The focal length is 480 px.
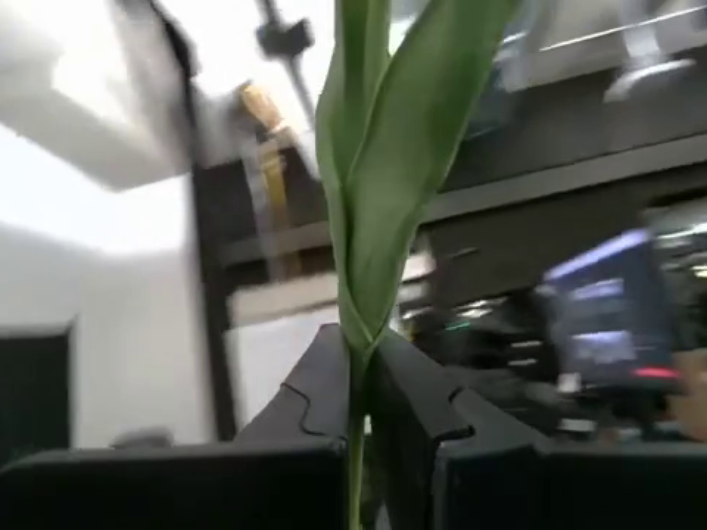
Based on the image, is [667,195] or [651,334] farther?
[667,195]

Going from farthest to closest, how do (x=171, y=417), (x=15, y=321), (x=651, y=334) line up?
(x=171, y=417) → (x=15, y=321) → (x=651, y=334)

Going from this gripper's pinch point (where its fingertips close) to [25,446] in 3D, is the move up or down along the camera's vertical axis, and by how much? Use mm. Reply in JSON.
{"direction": "down", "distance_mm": 760}

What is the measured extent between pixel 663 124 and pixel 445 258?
1754mm

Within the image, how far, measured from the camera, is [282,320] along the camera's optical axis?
3411 mm

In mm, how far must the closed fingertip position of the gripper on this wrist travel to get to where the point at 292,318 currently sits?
3344

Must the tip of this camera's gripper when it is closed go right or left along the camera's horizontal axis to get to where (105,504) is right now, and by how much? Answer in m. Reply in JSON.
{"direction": "left", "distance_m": 0.022}

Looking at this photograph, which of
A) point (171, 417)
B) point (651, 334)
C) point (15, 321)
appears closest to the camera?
point (651, 334)

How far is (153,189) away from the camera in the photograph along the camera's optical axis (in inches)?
138.81

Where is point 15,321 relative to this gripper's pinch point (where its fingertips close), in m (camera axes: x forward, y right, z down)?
(2.572, -2.004, 0.317)

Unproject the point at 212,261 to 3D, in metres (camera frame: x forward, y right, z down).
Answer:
(3.662, -1.101, -0.029)

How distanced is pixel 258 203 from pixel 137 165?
3.026 ft

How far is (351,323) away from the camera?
3.92 inches

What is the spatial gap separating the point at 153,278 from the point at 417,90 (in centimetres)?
362.3

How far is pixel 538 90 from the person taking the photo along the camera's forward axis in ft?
11.688

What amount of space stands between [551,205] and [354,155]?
3.697 metres

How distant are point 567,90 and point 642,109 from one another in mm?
518

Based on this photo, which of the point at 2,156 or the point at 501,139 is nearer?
the point at 2,156

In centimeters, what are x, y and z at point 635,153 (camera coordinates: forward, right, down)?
(344.3, 195.9, -77.6)

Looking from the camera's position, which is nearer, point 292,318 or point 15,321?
point 15,321

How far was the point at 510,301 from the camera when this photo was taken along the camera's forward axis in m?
3.444

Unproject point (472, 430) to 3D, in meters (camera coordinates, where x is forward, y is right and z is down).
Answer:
(0.063, 0.015, 0.021)

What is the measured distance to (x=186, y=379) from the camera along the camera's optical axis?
10.919 ft

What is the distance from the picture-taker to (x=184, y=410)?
3296 millimetres

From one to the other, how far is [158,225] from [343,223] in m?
3.690

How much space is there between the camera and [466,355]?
459 mm

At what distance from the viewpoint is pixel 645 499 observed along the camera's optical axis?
37 mm
